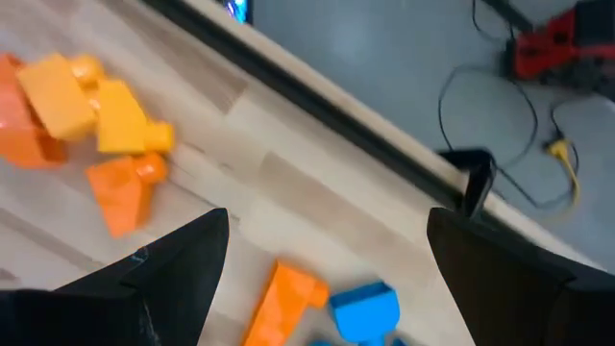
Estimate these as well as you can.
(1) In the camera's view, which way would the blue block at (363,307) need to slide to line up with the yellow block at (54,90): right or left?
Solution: left
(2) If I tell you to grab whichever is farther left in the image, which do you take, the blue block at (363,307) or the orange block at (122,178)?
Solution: the orange block
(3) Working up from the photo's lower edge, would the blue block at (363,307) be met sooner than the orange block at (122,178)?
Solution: yes
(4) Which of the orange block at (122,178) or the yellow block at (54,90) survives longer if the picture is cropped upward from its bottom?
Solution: the yellow block
